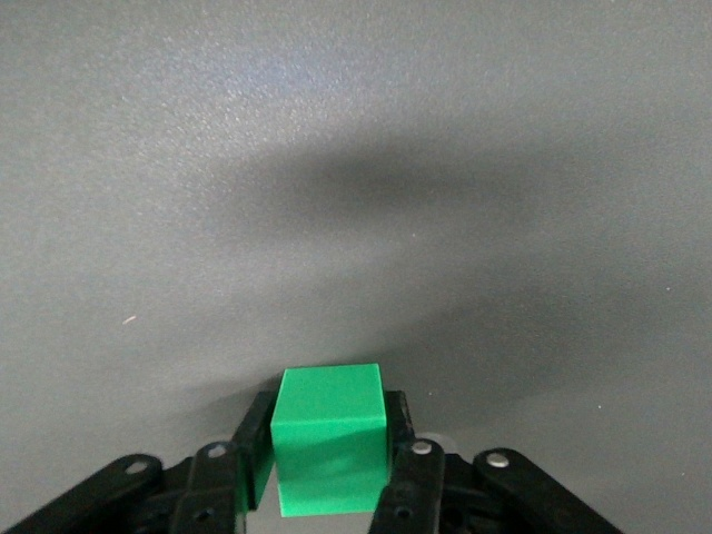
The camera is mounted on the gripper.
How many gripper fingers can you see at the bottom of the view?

There are two gripper fingers in view.

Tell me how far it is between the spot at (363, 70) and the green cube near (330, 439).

11.4 centimeters

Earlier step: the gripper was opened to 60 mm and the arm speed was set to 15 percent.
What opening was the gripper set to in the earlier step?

60 mm

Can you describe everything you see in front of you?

A green block sits between two black gripper fingers at the bottom of the view. Behind it is a plain grey surface with soft shadows, a brighter patch of light and a few tiny pale specks.

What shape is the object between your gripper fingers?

It is shaped like a cube.

